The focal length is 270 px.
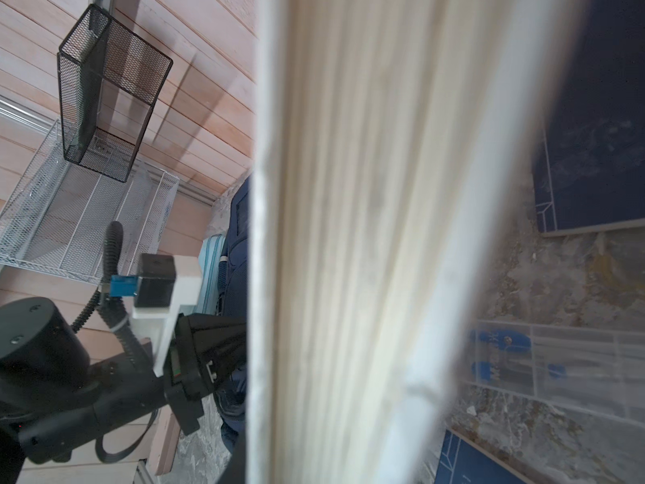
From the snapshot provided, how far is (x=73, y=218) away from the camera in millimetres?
617

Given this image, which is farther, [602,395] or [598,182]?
[598,182]

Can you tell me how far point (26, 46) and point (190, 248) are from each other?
580 millimetres

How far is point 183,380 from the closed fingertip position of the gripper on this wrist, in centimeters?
17.2

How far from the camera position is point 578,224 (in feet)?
0.622

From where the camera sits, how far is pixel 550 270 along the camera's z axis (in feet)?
0.658

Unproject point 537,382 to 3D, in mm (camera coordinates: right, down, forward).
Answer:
(132, 82, 184)

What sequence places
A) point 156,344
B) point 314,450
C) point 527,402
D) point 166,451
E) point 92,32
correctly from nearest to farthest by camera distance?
point 314,450 < point 527,402 < point 156,344 < point 92,32 < point 166,451

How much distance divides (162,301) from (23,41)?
0.703 meters

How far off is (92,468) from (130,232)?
542 mm

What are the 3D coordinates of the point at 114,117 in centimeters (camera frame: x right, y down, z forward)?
(-54.7, -30.7, 65.6)

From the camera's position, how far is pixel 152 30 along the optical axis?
0.473 metres

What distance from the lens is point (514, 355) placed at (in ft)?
0.624

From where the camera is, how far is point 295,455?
2.42 inches

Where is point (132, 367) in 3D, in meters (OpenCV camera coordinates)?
(-0.166, 0.102, 0.223)

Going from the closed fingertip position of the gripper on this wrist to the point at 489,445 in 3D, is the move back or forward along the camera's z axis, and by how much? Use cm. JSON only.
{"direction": "forward", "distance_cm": 10.1}

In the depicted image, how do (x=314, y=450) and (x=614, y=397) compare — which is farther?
(x=614, y=397)

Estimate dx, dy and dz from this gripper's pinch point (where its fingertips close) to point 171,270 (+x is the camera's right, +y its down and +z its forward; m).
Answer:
(-0.105, -0.028, 0.102)

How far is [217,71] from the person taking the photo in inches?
21.12

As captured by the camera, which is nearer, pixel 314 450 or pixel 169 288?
pixel 314 450

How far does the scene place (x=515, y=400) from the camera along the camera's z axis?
0.193m

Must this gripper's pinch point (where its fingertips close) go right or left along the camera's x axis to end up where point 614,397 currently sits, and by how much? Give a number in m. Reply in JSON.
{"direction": "right", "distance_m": 0.166}

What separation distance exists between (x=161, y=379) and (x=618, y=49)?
414 millimetres

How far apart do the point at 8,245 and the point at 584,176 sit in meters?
0.916

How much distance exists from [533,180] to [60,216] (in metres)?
0.881

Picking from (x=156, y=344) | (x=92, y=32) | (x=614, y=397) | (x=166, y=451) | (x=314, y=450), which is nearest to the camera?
(x=314, y=450)

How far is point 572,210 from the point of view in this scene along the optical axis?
0.194 meters
